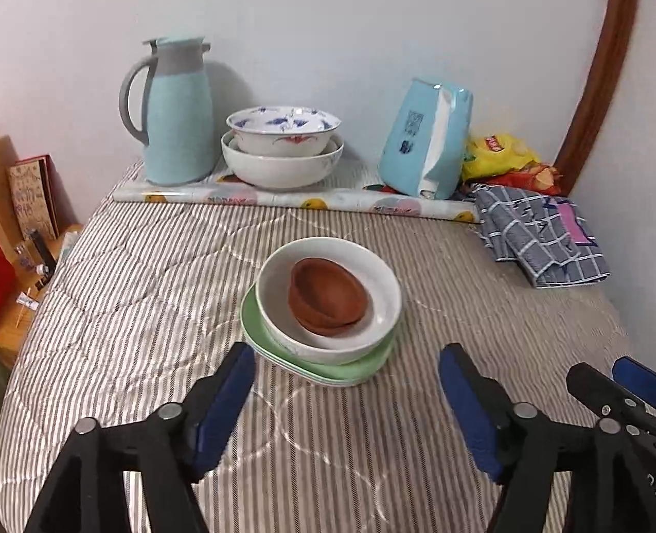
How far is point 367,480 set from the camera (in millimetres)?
214

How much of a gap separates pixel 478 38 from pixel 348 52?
0.855 feet

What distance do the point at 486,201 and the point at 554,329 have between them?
22.4 cm

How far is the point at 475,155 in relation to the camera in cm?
53.2

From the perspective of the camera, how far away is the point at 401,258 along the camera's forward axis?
41.1 cm

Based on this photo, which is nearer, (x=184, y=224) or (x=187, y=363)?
(x=187, y=363)

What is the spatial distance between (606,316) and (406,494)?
46.1 centimetres

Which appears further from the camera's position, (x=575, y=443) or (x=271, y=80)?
(x=271, y=80)

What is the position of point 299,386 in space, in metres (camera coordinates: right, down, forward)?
(-0.027, 0.109, 0.273)

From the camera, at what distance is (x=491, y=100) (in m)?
0.53

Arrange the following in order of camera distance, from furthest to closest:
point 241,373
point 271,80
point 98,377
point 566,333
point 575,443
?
point 271,80 > point 566,333 > point 98,377 > point 241,373 > point 575,443

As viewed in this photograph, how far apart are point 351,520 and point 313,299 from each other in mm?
195

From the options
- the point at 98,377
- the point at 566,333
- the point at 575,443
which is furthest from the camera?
the point at 566,333

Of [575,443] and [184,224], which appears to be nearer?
[575,443]

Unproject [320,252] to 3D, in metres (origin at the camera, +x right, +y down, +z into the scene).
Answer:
(-0.007, -0.013, 0.299)

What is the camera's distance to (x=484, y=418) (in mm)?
73

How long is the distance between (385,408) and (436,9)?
628 millimetres

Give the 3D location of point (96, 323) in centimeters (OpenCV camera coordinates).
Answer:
(-25.9, 6.3, 27.8)

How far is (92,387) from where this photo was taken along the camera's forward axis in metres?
0.23

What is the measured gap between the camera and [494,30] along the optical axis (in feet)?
1.39

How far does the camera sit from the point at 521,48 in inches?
17.35

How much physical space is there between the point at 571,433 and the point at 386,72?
1.958 ft

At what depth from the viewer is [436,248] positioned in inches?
17.20
